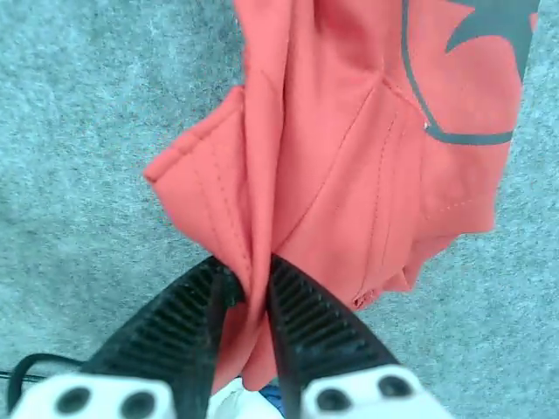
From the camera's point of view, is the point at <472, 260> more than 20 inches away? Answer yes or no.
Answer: No.
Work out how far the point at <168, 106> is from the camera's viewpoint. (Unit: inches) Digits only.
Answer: 6.7
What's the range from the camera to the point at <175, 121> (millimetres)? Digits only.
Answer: 172
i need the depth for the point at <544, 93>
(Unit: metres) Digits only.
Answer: 0.180
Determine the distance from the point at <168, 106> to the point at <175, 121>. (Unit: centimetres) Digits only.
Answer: 0.7
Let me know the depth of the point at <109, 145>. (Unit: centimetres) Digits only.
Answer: 17.5
